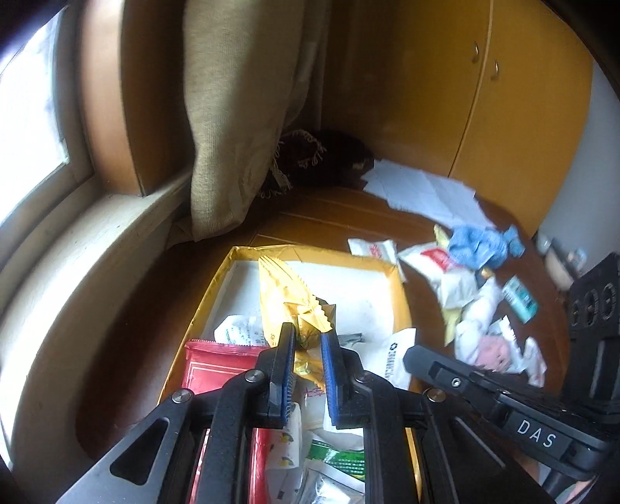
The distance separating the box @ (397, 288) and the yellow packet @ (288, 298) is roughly 146 millimeters.
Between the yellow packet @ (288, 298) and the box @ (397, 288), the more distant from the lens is the box.
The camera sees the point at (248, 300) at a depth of 248 millimeters.
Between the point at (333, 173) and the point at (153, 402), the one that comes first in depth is the point at (153, 402).
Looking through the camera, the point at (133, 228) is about 189 millimeters away.
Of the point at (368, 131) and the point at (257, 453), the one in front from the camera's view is the point at (257, 453).
